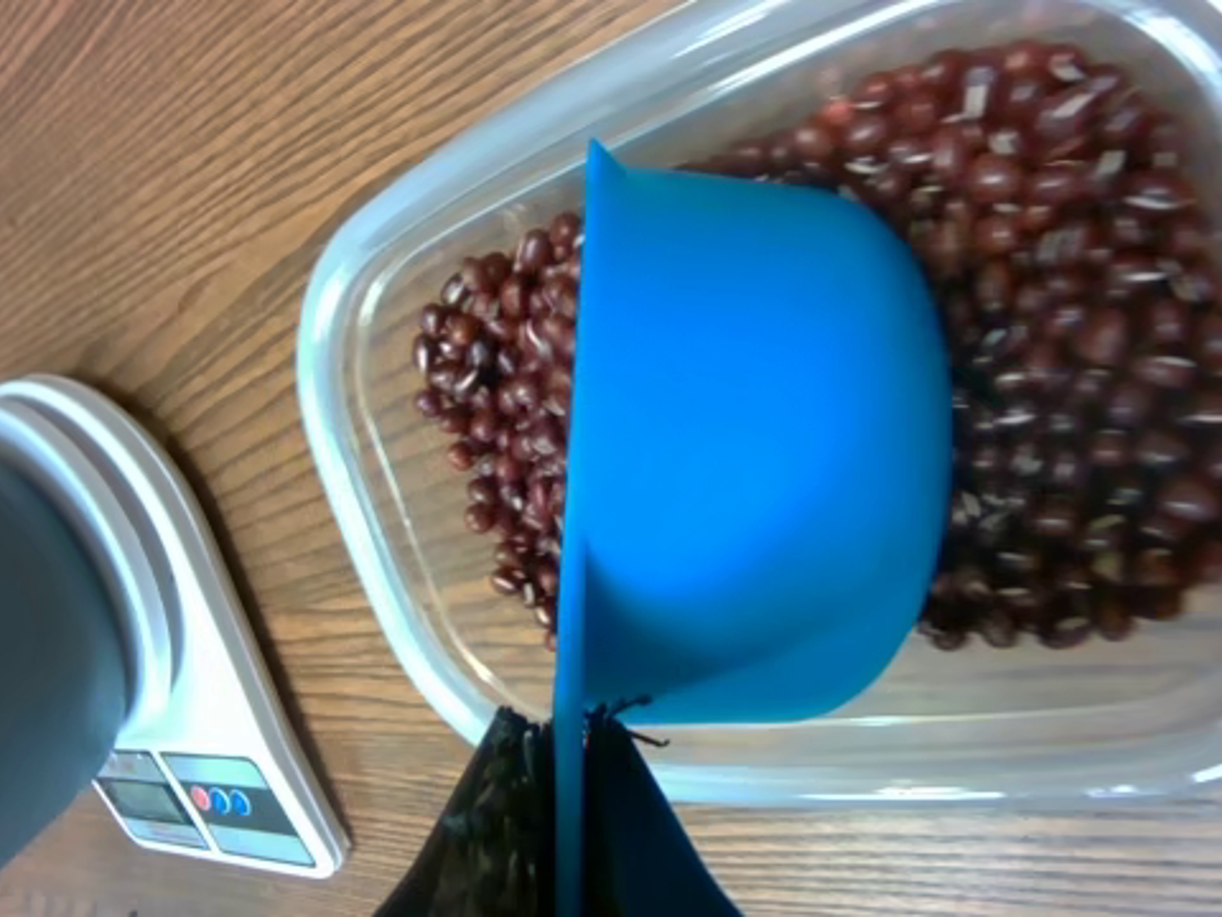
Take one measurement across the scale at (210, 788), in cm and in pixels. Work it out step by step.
Physical size: about 21.8 cm
Edge pixels: (26, 377), (244, 865)
Apparent size = sqrt((244 - 26)^2 + (865 - 377)^2) = 534 px
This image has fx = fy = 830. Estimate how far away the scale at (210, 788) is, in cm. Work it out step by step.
Distance = focal length * physical size / apparent size = 830 * 21.8 / 534 = 33.9 cm
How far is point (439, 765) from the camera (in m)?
0.291
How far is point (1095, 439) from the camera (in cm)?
11.9
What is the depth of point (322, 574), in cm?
29.0
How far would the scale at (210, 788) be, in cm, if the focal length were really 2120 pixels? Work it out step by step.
Distance = focal length * physical size / apparent size = 2120 * 21.8 / 534 = 86.5 cm
